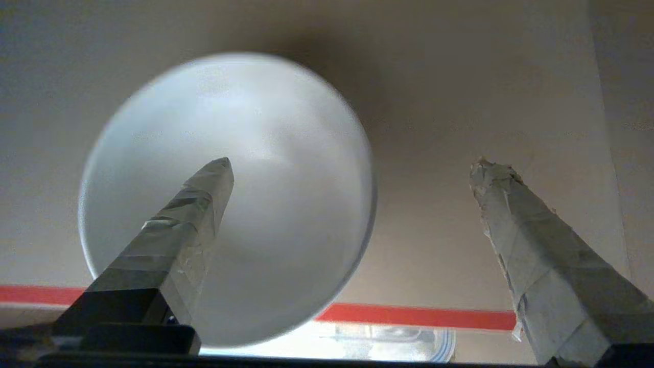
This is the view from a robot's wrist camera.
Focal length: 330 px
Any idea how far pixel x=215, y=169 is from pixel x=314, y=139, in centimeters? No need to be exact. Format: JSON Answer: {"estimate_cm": 6}
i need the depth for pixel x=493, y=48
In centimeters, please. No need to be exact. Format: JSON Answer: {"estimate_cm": 21}
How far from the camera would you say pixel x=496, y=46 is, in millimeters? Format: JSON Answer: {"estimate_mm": 207}
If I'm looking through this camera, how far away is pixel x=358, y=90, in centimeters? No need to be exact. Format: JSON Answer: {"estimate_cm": 20}
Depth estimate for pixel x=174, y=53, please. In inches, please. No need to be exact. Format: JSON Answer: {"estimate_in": 8}
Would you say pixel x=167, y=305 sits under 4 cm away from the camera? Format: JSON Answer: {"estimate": false}
